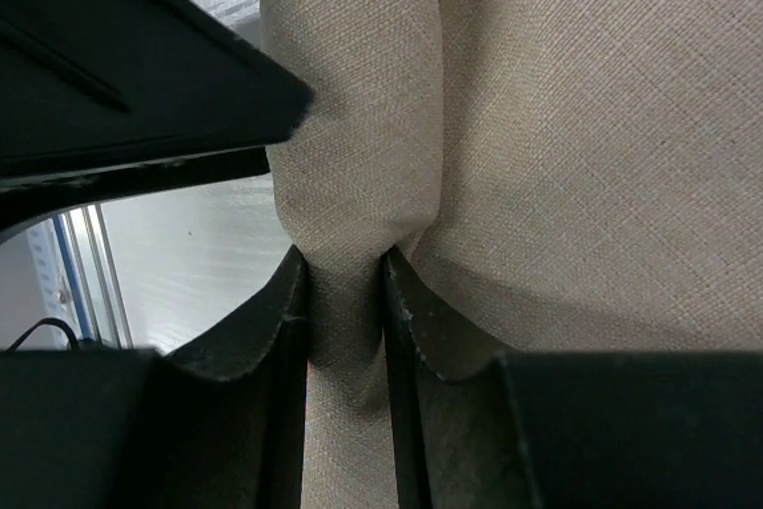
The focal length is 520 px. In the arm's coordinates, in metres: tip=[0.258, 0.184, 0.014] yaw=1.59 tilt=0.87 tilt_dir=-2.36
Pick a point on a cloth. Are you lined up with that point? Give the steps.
Cloth: pixel (538, 55)
Going straight down, the gripper lands at: (374, 249)
Error right in the picture ≈ 0.046 m
Error up in the picture ≈ 0.058 m
Picture right, in the arm's axes = (cos(yaw), sin(yaw)) = (cos(1.59), sin(1.59)) = (-0.019, 1.000)
Picture up, in the arm's axes = (-sin(yaw), cos(yaw)) = (-1.000, -0.019)
Move = error right · picture right + error up · picture up = 0.046 · (-0.019, 1.000) + 0.058 · (-1.000, -0.019) = (-0.059, 0.045) m
Target = tip + move = (0.258, 0.184) + (-0.059, 0.045) = (0.199, 0.229) m
Distance to move = √((-0.059)² + 0.045²) = 0.074 m
Lined up (within 0.02 m)? 0.074 ≥ 0.02, so no
